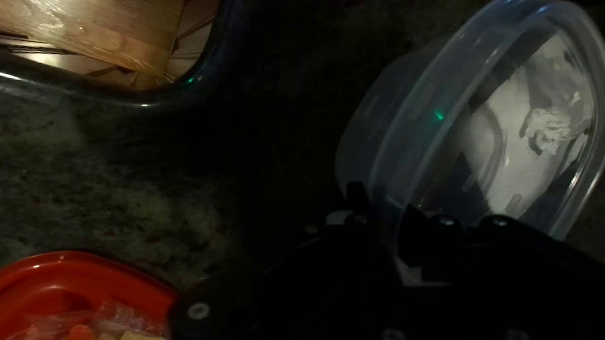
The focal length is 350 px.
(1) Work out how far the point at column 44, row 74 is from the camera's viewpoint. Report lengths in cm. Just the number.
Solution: 19.6
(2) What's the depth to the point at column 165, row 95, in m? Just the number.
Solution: 0.221
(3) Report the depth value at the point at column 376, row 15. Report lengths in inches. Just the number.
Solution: 10.3
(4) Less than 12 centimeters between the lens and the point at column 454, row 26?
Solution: Nope.
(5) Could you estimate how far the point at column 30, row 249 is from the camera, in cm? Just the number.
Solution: 21.3
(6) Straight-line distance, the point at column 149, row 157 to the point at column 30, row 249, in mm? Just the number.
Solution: 89
